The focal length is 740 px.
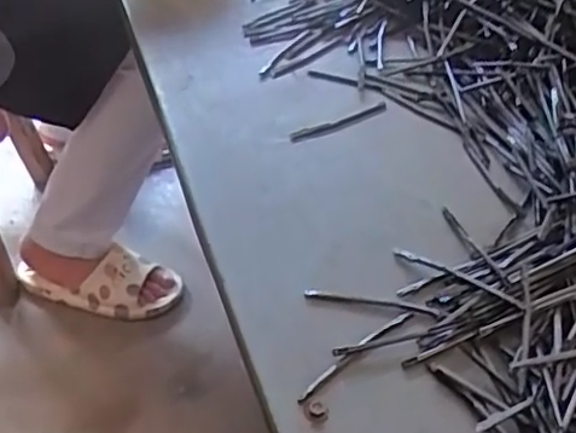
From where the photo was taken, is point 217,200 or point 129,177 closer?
point 217,200

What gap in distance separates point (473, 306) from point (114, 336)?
0.71 metres

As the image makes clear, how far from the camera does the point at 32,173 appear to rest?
48.04 inches

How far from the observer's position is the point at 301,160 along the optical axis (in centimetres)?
56.7

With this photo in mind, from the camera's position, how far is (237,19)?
0.73m

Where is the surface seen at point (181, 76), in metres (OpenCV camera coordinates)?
(-0.090, -0.118, 0.628)

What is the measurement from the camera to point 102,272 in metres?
1.06

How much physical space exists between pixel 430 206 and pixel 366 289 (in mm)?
104

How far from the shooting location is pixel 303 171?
0.55 meters

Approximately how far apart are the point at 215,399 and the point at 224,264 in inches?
22.30

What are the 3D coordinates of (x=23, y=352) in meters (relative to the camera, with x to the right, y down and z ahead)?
(-0.364, 0.187, 1.030)

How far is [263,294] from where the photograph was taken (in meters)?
0.46

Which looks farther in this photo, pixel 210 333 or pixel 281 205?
pixel 210 333

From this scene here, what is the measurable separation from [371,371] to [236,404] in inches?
23.61

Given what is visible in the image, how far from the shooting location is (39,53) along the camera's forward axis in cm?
89.4

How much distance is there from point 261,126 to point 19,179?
2.431 ft

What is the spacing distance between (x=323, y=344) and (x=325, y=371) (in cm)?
1.8

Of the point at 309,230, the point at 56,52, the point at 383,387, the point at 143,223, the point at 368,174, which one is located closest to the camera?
the point at 383,387

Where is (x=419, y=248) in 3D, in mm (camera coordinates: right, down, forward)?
(91, 22, 506)

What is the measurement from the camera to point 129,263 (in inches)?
42.74

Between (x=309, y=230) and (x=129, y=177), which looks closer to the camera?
(x=309, y=230)

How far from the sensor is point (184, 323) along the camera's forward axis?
3.667 feet

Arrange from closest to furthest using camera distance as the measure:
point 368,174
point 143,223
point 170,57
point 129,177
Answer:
point 368,174 < point 170,57 < point 129,177 < point 143,223
